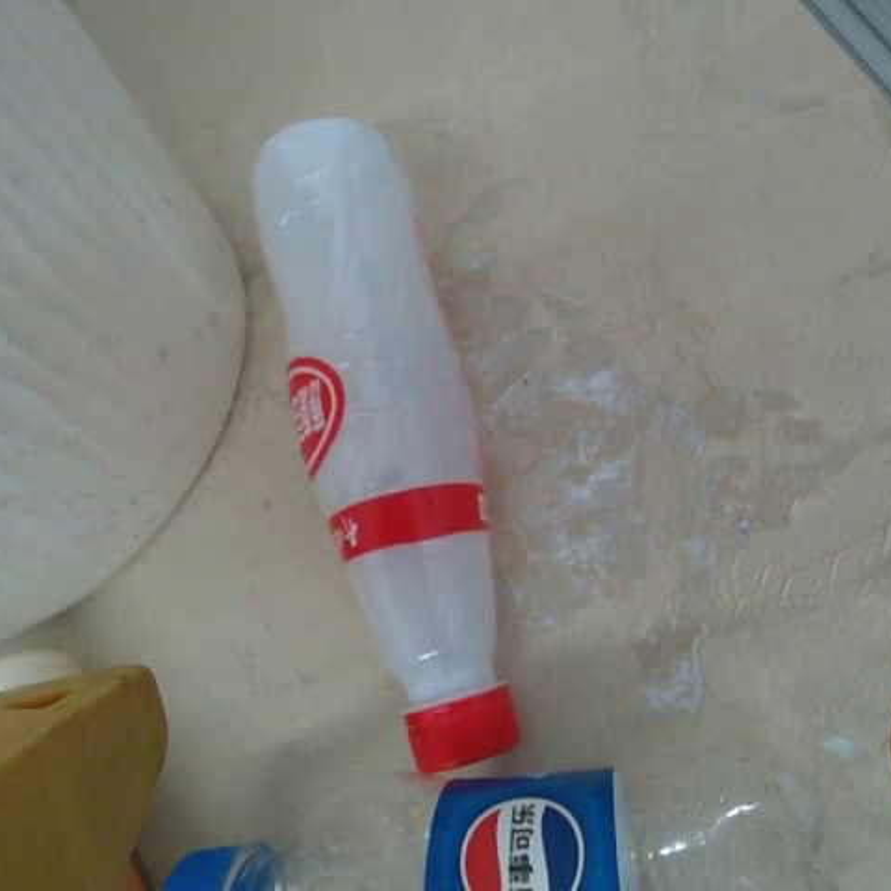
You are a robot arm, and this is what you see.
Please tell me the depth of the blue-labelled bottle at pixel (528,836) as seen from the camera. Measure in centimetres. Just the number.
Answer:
15.6
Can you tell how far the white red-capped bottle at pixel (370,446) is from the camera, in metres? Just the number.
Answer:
0.205
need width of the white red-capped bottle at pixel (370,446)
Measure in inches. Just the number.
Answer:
2.1
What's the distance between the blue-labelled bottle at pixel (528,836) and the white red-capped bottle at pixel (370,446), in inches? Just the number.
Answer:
4.2
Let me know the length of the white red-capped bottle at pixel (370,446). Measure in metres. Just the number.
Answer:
0.202
